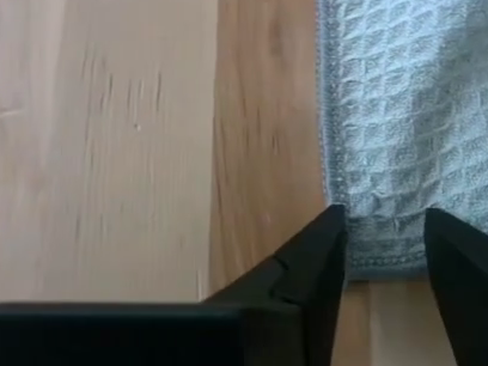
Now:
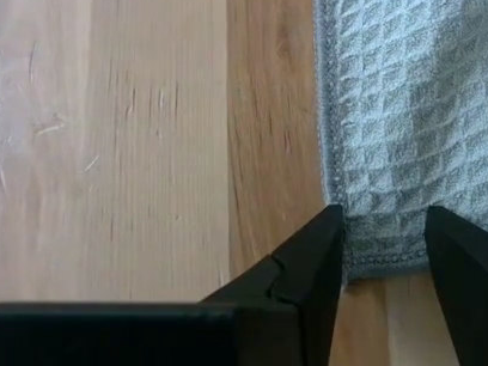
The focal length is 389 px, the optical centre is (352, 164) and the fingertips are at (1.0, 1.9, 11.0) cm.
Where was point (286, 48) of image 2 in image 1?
[278, 48]
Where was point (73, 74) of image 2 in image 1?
[40, 58]
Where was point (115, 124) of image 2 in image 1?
[88, 114]
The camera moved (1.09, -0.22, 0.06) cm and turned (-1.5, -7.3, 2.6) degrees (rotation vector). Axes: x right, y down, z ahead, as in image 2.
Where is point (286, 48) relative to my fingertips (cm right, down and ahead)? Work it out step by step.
Same point in image 1: (278, 48)
Lens distortion: small
Without the rotation = (278, 48) rotated by (1.5, 7.3, -2.6) degrees = (323, 41)
Shift in x = 323 - 286 = 37 px
Pixels from centre = 323 - 352 = -29 px
Depth = (focal length * move right - pixels from centre * move ahead) / shift = (389 * 1.09 - (-29) * 0.06) / 37 = (424.01 - (-1.74)) / 37 = 425.75 / 37 = 11.5 cm
Right of the camera = (x - centre x) * depth / focal length = (286 - 352) * 11.5 / 389 = -2.0 cm
Down from the camera = (y - centre y) * depth / focal length = (48 - 164) * 11.5 / 389 = -3.4 cm
From the fingertips = (right, down, depth) - fingertips = (-2.0, -3.4, 11.5) - (1.0, 1.9, 11.0) = (-3.0, -5.3, 0.5) cm
Between the fingers? no
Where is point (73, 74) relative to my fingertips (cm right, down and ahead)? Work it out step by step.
Same point in image 1: (40, 58)
Lens distortion: small
Without the rotation = (40, 58) rotated by (1.5, 7.3, -2.6) degrees = (108, 69)
Shift in x = 108 - 73 = 35 px
Pixels from centre = 108 - 352 = -244 px
Depth = (focal length * move right - pixels from centre * move ahead) / shift = (389 * 1.09 - (-244) * 0.06) / 35 = (424.01 - (-14.64)) / 35 = 438.65 / 35 = 12.5 cm
Right of the camera = (x - centre x) * depth / focal length = (73 - 352) * 12.5 / 389 = -9.0 cm
Down from the camera = (y - centre y) * depth / focal length = (74 - 164) * 12.5 / 389 = -2.9 cm
From the fingertips = (right, down, depth) - fingertips = (-9.0, -2.9, 12.5) - (1.0, 1.9, 11.0) = (-10.0, -4.8, 1.5) cm
Between the fingers? no
